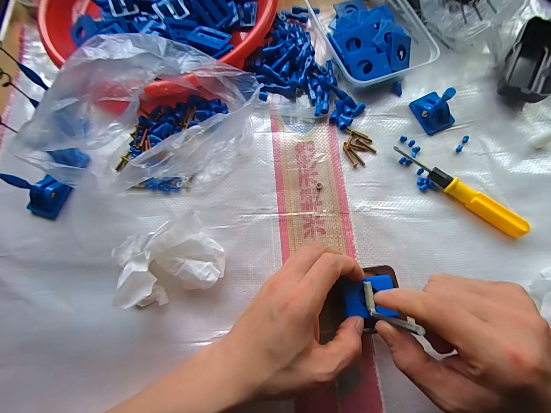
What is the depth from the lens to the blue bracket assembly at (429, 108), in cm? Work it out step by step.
Edge pixels: (410, 110), (455, 90)
Physical size parallel to the image plane ≈ 5.5 cm
Size in the image = √((455 - 410)² + (110 - 90)²) = 49 px
Focal length ≈ 270 px
Depth = focal length × physical size / size in the image = 270 × 5.5 / 49 = 30.3 cm
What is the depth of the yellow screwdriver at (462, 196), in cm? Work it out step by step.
Edge pixels: (393, 147), (529, 233)
Physical size parallel to the image plane ≈ 16.5 cm
Size in the image = √((529 - 393)² + (233 - 147)²) = 161 px
Depth = focal length × physical size / size in the image = 270 × 16.5 / 161 = 27.7 cm
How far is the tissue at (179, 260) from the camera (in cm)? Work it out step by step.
Edge pixels: (113, 301), (225, 253)
Physical size parallel to the image plane ≈ 11.4 cm
Size in the image = √((225 - 113)² + (301 - 253)²) = 122 px
Depth = focal length × physical size / size in the image = 270 × 11.4 / 122 = 25.2 cm
